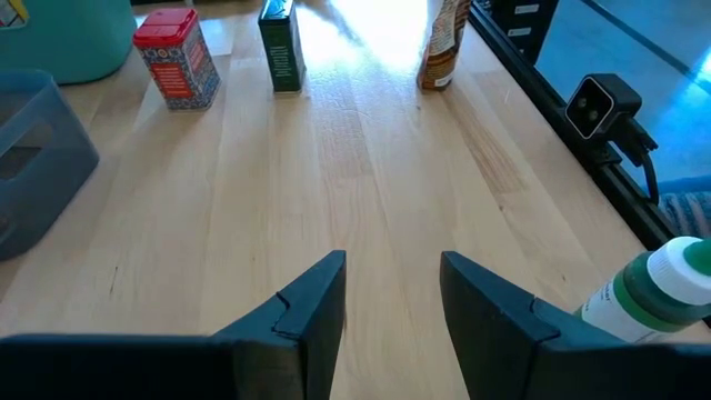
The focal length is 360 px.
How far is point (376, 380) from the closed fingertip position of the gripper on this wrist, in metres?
0.137

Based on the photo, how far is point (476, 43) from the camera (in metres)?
0.468

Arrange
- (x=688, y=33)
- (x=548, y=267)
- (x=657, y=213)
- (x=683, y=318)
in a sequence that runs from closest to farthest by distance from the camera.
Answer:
(x=683, y=318), (x=548, y=267), (x=657, y=213), (x=688, y=33)

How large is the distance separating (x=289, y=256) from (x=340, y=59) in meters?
0.282

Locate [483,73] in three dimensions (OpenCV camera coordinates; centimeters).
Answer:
(14.7, -15.3, 42.1)

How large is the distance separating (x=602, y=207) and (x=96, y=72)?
0.551 metres

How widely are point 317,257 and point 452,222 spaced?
111 mm

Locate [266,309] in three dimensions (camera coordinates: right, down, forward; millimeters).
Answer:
(-18, 20, 68)

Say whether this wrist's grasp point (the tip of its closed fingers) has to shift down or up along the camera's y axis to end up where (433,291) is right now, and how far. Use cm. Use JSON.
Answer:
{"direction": "down", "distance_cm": 4.2}

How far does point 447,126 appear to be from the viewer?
363mm

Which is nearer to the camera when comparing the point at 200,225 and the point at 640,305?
the point at 640,305

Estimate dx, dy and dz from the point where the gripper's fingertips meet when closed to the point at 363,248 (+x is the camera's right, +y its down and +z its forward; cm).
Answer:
(-0.6, 1.5, 16.5)

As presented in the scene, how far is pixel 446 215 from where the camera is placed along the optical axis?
29.3 cm

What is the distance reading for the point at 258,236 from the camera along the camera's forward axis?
0.930 feet

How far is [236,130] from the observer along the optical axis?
36.6cm

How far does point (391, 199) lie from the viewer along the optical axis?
304 millimetres

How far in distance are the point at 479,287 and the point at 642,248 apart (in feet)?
0.882

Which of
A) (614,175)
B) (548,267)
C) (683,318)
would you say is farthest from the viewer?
(614,175)

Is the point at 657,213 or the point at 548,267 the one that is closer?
the point at 548,267

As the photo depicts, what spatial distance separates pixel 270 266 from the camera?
10.49 inches

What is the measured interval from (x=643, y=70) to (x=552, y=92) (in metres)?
2.023

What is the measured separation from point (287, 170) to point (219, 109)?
0.421 ft

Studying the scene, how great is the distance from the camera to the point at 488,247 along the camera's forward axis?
0.273 m

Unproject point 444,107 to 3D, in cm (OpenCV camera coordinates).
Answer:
(9.1, -10.2, 38.2)

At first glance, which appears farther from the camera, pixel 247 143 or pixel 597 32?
pixel 597 32

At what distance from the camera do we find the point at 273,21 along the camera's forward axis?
34.3 centimetres

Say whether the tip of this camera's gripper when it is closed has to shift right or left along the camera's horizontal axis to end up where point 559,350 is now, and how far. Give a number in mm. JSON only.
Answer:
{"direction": "right", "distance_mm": 20}
